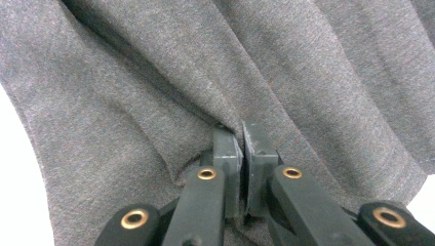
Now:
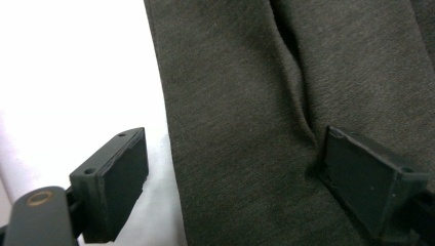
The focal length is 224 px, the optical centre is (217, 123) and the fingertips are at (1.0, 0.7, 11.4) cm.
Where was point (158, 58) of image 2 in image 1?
[35, 145]
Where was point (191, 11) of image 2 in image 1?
[54, 89]
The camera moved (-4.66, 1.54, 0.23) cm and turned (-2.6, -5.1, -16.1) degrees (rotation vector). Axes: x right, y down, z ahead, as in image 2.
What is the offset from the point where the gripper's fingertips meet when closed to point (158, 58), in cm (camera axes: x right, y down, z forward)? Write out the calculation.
In image 1: (35, 145)
Lens distortion: small
Corrected for the turn = (35, 145) rotated by (2.6, 5.1, 16.1) degrees = (68, 88)
Parallax in x = 68 - 158 = -90 px
Pixels from centre = 68 - 217 = -149 px
Depth = (focal length * move right - pixels from centre * move ahead) / parallax = (224 * (-4.66) - (-149) * 0.23) / (-90) = (-1043.84 - (-34.27)) / (-90) = -1009.57 / (-90) = 11.2 cm
Right of the camera = (x - centre x) * depth / focal length = (158 - 217) * 11.2 / 224 = -2.9 cm
Down from the camera = (y - centre y) * depth / focal length = (58 - 123) * 11.2 / 224 = -3.2 cm
From the fingertips = (right, down, depth) - fingertips = (-2.9, -3.2, 11.2) - (1.0, 0.7, 11.4) = (-3.9, -3.9, -0.2) cm
If I closed now, would that point be between the fingertips? no
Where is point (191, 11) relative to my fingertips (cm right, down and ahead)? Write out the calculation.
In image 1: (54, 89)
Lens distortion: small
Corrected for the turn = (54, 89) rotated by (2.6, 5.1, 16.1) degrees = (97, 41)
Parallax in x = 97 - 191 = -94 px
Pixels from centre = 97 - 217 = -120 px
Depth = (focal length * move right - pixels from centre * move ahead) / parallax = (224 * (-4.66) - (-120) * 0.23) / (-94) = (-1043.84 - (-27.6)) / (-94) = -1016.24 / (-94) = 10.8 cm
Right of the camera = (x - centre x) * depth / focal length = (191 - 217) * 10.8 / 224 = -1.3 cm
Down from the camera = (y - centre y) * depth / focal length = (11 - 123) * 10.8 / 224 = -5.4 cm
From the fingertips = (right, down, depth) - fingertips = (-1.3, -5.4, 10.8) - (1.0, 0.7, 11.4) = (-2.3, -6.1, -0.6) cm
If I closed now, would that point be between the fingertips? no
